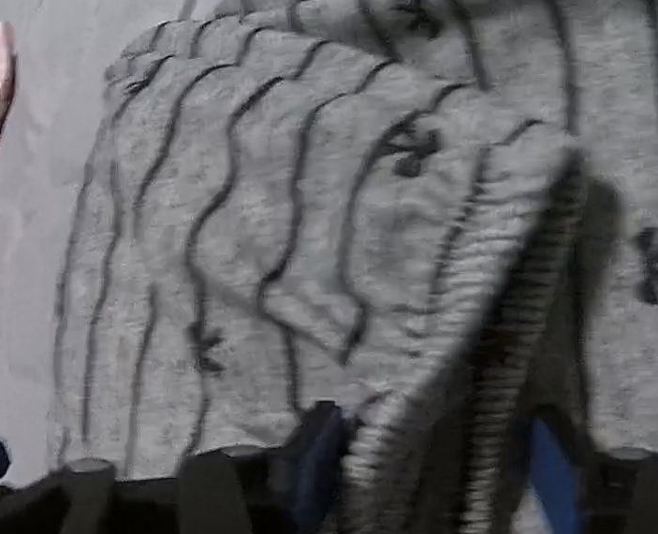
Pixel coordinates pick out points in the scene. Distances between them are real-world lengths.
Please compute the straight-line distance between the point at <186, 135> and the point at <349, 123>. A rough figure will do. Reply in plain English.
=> Measured in 3D, the distance from the point at <186, 135> to the point at <349, 123> is 7 cm.
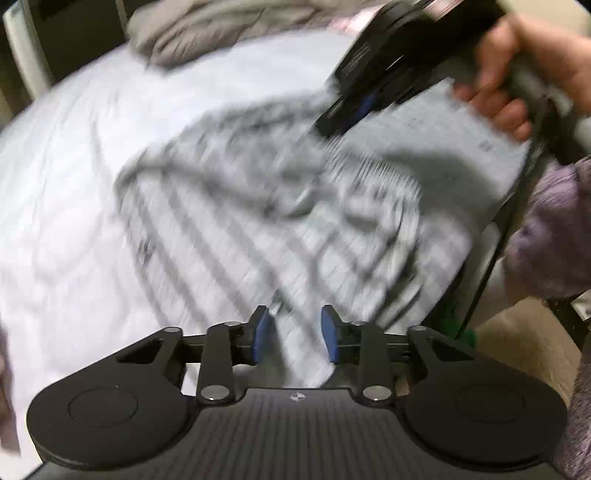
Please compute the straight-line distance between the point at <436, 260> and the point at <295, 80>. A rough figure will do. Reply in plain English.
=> Measured in 3D, the distance from the point at <436, 260> to the point at <295, 80> is 37 cm.
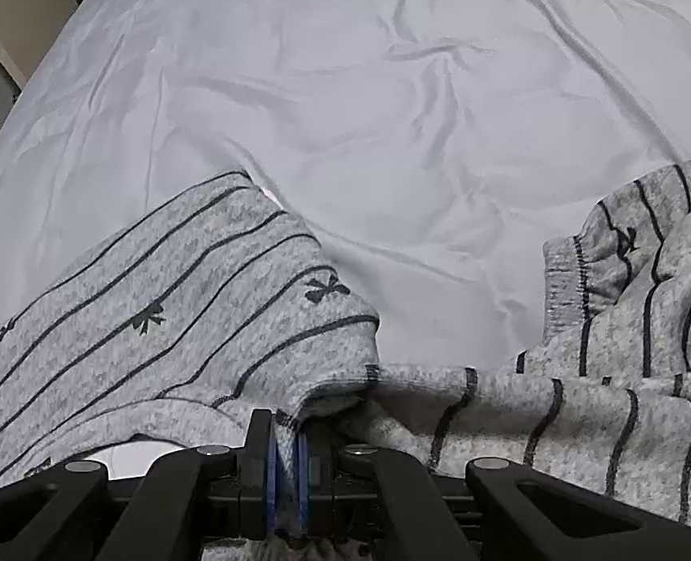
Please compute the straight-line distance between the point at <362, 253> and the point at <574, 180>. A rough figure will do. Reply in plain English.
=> Measured in 3D, the distance from the point at <362, 253> to the point at <574, 180> is 14 cm.
